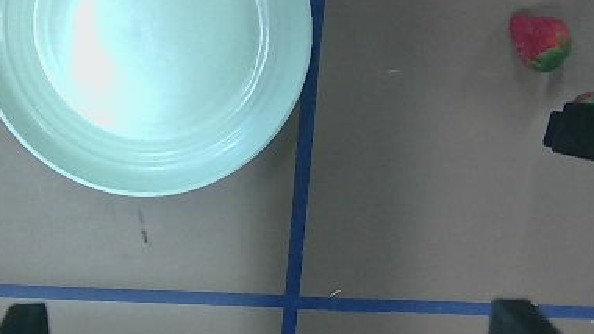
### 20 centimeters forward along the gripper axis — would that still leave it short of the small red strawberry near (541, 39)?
yes

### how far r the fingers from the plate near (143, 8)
30.8 centimeters

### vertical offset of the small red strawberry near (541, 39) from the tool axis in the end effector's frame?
4.1 centimeters up

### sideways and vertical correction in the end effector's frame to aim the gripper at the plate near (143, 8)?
6.2 centimeters left, 5.8 centimeters up

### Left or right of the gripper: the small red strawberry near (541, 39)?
right

